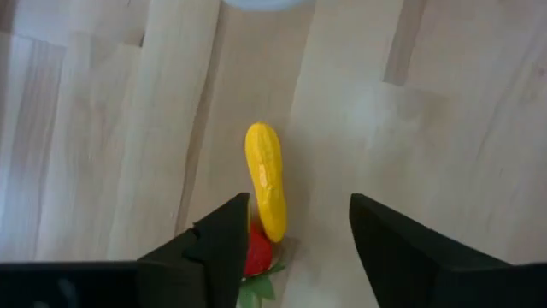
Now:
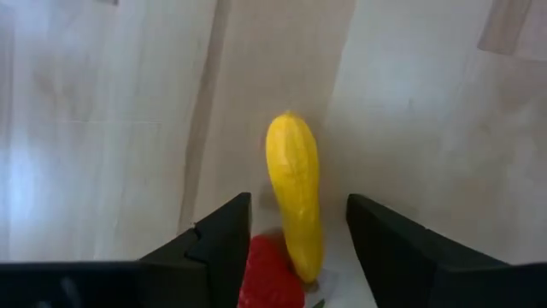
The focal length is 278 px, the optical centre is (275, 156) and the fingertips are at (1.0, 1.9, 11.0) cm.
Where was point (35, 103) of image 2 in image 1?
[74, 117]
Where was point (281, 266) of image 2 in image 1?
[256, 232]
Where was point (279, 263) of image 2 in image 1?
[255, 230]
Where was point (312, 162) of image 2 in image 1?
[277, 155]
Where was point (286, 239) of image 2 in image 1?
[260, 210]
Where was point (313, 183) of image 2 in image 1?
[278, 169]
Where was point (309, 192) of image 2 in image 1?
[275, 176]
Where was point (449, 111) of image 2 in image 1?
[369, 122]
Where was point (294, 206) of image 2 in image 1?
[264, 184]
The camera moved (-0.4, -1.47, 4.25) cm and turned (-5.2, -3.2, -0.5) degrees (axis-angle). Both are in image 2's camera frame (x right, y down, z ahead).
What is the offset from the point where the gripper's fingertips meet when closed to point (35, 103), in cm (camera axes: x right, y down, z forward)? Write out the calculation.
In image 1: (74, 117)
Lens distortion: small
Without the rotation = (74, 117) rotated by (5.2, 3.2, 0.5) degrees = (94, 91)
Disparity in x = 94 - 35 = 59 px
Pixels from centre = 94 - 275 = -181 px
Depth = (focal length * move right - pixels from centre * move ahead) / disparity = (278 * (-0.4) - (-181) * 4.25) / 59 = (-111.2 - (-769.25)) / 59 = 658.05 / 59 = 11.2 cm
Right of the camera = (x - centre x) * depth / focal length = (35 - 275) * 11.2 / 278 = -9.7 cm
Down from the camera = (y - centre y) * depth / focal length = (103 - 156) * 11.2 / 278 = -2.1 cm
From the fingertips = (right, down, depth) - fingertips = (-9.7, -2.1, 11.2) - (1.0, 1.9, 11.0) = (-10.7, -4.0, 0.2) cm
If I closed now, would that point be between the fingertips? no
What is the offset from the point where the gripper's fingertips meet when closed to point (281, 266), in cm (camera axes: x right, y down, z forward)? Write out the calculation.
In image 1: (256, 232)
Lens distortion: small
Without the rotation = (256, 232) rotated by (5.2, 3.2, 0.5) degrees = (271, 205)
Disparity in y = 205 - 266 = -61 px
Pixels from centre = 205 - 156 = 49 px
Depth = (focal length * move down - pixels from centre * move ahead) / disparity = (278 * (-1.47) - 49 * 4.25) / (-61) = (-408.66 - 208.25) / (-61) = -616.91 / (-61) = 10.1 cm
Right of the camera = (x - centre x) * depth / focal length = (281 - 275) * 10.1 / 278 = 0.2 cm
Down from the camera = (y - centre y) * depth / focal length = (266 - 156) * 10.1 / 278 = 4.0 cm
From the fingertips = (right, down, depth) - fingertips = (0.2, 4.0, 10.1) - (1.0, 1.9, 11.0) = (-0.8, 2.1, -0.9) cm
If I closed now, would that point be between the fingertips? maybe
